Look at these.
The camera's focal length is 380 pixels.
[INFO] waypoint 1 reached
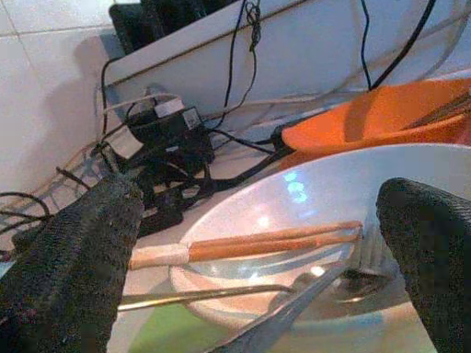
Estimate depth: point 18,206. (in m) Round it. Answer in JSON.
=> {"answer_m": 0.57}
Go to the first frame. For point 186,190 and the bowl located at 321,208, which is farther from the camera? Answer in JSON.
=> {"answer": "point 186,190"}
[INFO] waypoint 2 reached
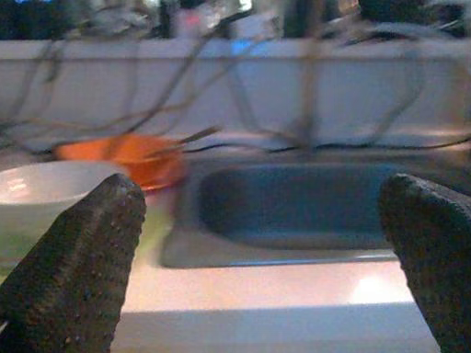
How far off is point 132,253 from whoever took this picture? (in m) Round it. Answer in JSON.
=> {"answer_m": 0.09}
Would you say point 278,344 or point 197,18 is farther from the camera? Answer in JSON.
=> {"answer": "point 197,18"}
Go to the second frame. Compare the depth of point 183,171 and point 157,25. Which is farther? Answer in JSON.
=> {"answer": "point 157,25"}
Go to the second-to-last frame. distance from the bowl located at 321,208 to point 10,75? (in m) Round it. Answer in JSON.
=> {"answer_m": 0.60}
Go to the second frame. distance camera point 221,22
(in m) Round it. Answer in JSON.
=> {"answer_m": 0.73}
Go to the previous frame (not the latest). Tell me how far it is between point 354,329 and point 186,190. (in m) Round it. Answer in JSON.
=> {"answer_m": 0.42}
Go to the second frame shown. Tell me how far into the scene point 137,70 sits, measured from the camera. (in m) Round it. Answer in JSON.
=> {"answer_m": 0.74}
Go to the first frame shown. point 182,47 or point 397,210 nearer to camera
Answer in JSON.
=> {"answer": "point 397,210"}
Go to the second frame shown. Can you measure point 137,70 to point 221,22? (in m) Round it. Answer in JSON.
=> {"answer_m": 0.20}
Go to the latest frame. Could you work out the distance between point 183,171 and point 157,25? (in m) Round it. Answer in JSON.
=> {"answer_m": 0.35}
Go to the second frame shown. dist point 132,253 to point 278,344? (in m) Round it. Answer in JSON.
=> {"answer_m": 0.27}
